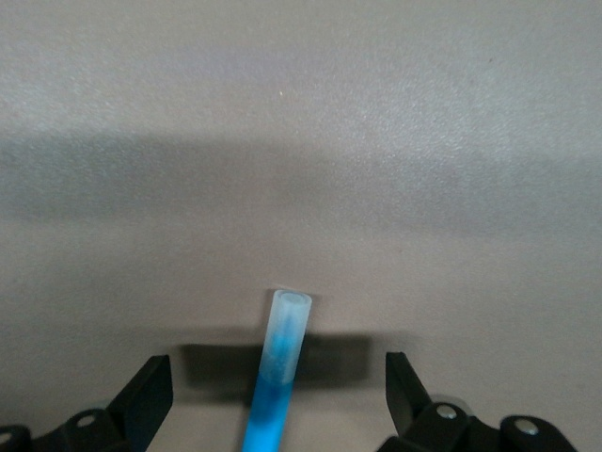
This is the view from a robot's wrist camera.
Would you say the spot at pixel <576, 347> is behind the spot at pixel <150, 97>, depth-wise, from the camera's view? yes
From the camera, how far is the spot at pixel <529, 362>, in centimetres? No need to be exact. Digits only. 16
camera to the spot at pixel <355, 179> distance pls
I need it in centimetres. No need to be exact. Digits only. 14
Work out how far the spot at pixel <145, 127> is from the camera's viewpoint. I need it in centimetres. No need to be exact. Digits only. 13
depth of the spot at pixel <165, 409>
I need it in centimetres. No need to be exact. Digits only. 14
